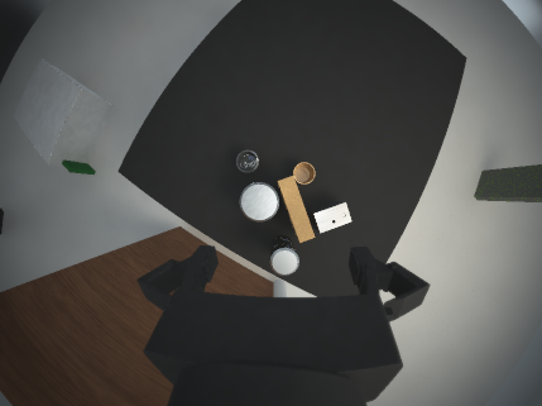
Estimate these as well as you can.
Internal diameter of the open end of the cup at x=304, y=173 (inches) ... 1.7
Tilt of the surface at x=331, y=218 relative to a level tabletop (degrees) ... 2
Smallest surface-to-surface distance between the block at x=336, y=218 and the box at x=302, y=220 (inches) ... 0.6
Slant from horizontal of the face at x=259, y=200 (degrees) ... 0
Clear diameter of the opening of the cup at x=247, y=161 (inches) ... 1.7
